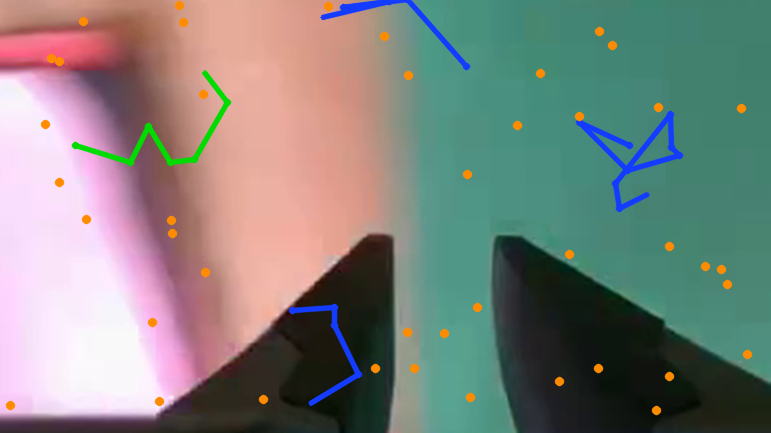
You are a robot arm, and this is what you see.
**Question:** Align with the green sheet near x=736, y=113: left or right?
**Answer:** right

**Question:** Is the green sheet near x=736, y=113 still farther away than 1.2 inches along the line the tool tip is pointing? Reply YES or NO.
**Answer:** YES

